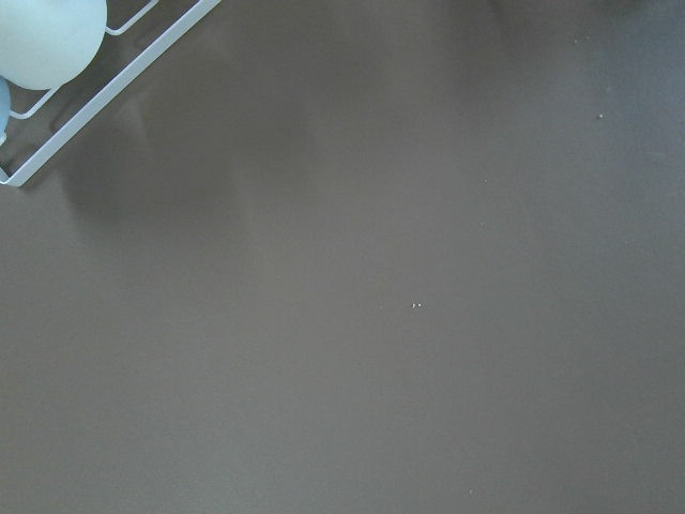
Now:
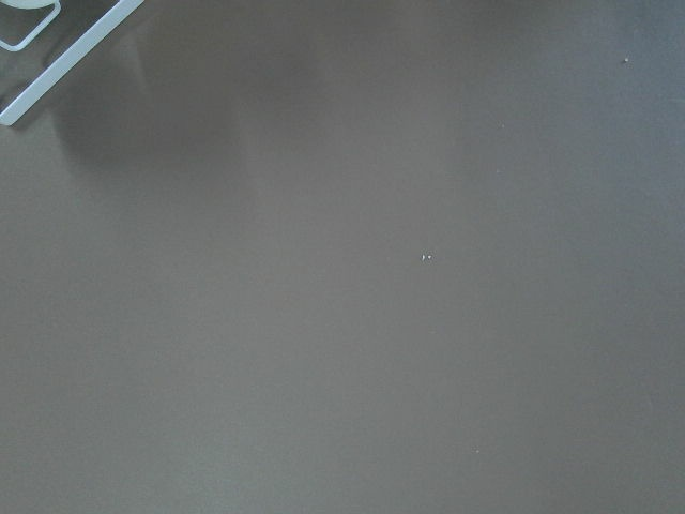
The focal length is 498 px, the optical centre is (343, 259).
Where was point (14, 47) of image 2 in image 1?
[23, 115]
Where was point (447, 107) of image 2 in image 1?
[433, 163]
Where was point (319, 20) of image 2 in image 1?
[310, 84]
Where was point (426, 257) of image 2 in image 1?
[416, 305]
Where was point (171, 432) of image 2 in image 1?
[175, 478]
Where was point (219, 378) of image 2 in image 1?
[221, 425]
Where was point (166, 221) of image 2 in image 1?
[168, 274]
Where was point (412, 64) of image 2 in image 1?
[399, 124]
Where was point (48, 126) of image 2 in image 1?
[56, 186]
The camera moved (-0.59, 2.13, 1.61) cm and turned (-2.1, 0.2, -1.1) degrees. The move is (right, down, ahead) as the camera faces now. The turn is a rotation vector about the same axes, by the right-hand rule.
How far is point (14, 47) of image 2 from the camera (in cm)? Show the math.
Match in image 1: (23, 115)
Lens distortion: small
With the camera's turn undone = (23, 115) rotated by (2.1, -0.2, 1.1) degrees = (20, 88)
Disparity in y = 88 - 47 = 41 px
Pixels from centre = 88 - 259 = -171 px
Depth = (focal length * move down - pixels from centre * move ahead) / disparity = (498 * 2.13 - (-171) * 1.61) / 41 = (1060.74 - (-275.31)) / 41 = 1336.05 / 41 = 32.6 cm
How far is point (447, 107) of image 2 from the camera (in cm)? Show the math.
Match in image 1: (433, 163)
Lens distortion: small
With the camera's turn undone = (433, 163) rotated by (2.1, -0.2, 1.1) degrees = (434, 146)
Disparity in y = 146 - 107 = 39 px
Pixels from centre = 146 - 259 = -113 px
Depth = (focal length * move down - pixels from centre * move ahead) / disparity = (498 * 2.13 - (-113) * 1.61) / 39 = (1060.74 - (-181.93)) / 39 = 1242.67 / 39 = 31.9 cm
